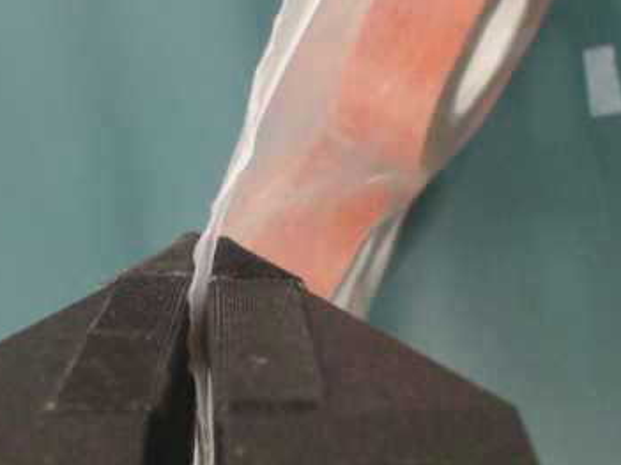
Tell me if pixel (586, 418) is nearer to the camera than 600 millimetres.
yes
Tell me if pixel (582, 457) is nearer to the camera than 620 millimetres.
yes
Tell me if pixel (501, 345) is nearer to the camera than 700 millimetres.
yes
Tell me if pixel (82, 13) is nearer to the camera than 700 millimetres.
yes
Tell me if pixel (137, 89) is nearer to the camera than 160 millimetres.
no
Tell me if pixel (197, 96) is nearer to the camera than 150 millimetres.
no
